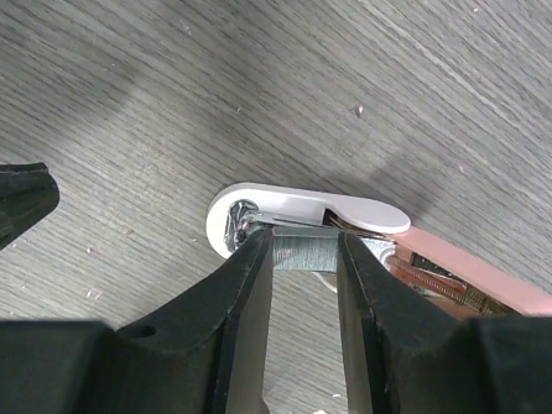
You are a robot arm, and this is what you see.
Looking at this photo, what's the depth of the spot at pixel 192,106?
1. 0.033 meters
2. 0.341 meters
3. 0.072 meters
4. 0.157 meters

4

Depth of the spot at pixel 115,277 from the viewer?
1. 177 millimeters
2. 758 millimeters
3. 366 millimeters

1

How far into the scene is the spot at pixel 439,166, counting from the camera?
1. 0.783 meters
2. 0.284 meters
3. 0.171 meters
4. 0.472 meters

3

